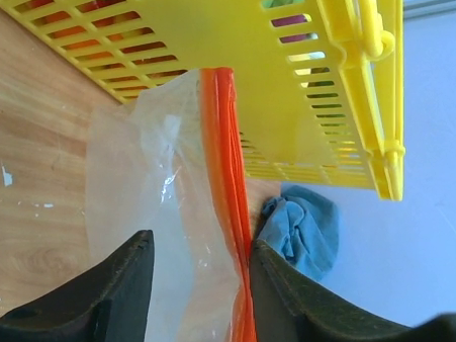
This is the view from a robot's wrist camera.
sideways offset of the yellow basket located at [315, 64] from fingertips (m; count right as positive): 0.07
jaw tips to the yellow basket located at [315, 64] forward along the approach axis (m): 0.14
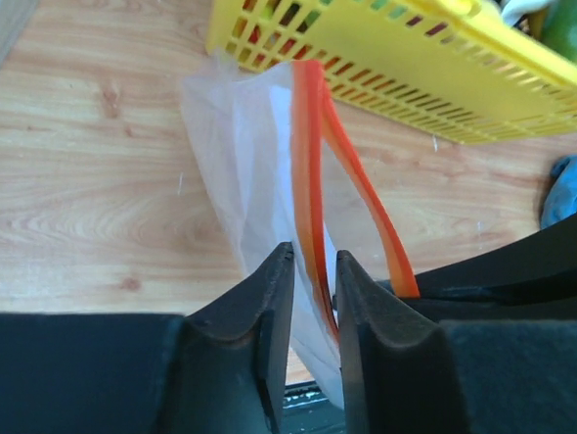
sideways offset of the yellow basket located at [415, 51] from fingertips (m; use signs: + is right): 0.08
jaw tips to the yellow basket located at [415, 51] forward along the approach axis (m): 0.21
